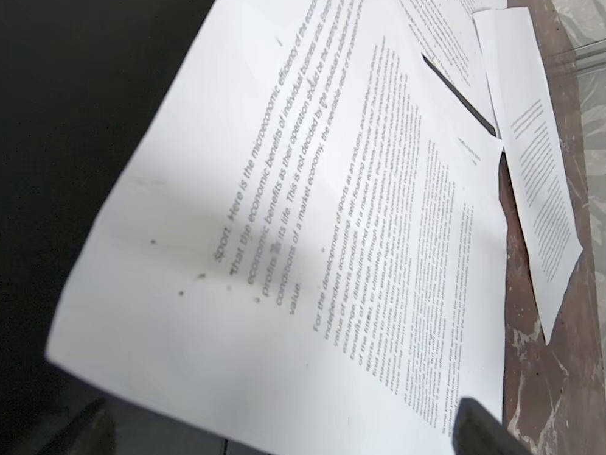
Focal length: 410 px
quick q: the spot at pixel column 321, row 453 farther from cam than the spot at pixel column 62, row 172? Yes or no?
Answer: Yes
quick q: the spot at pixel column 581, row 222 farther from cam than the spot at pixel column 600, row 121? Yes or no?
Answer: No
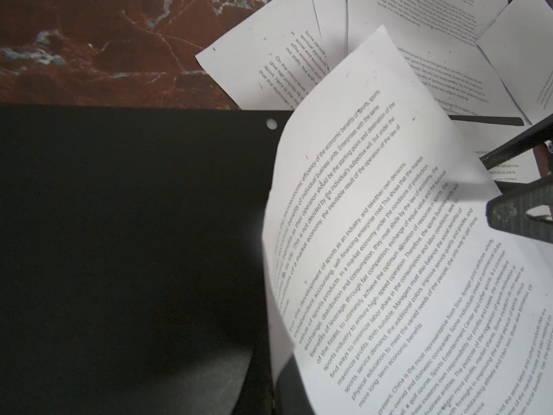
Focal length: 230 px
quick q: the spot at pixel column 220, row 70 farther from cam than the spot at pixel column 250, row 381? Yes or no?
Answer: Yes
